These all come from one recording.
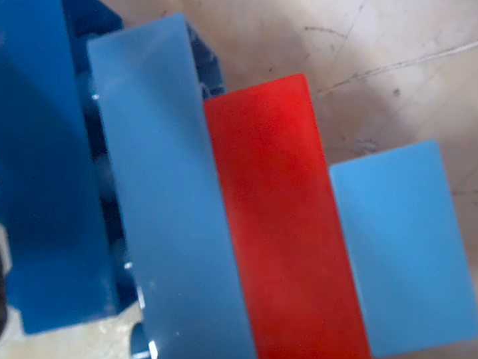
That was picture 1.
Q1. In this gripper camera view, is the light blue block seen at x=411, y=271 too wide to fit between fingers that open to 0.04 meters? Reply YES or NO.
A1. NO

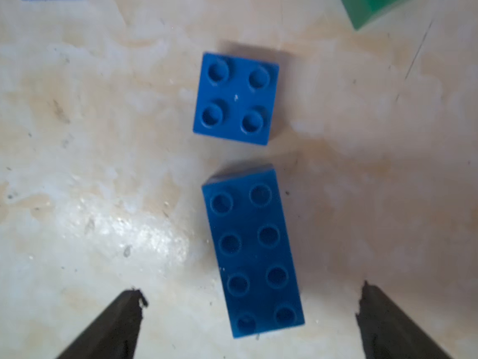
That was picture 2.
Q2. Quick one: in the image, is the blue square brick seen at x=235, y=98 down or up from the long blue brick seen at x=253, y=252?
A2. up

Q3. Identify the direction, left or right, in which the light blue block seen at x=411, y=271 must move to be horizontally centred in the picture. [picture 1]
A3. left

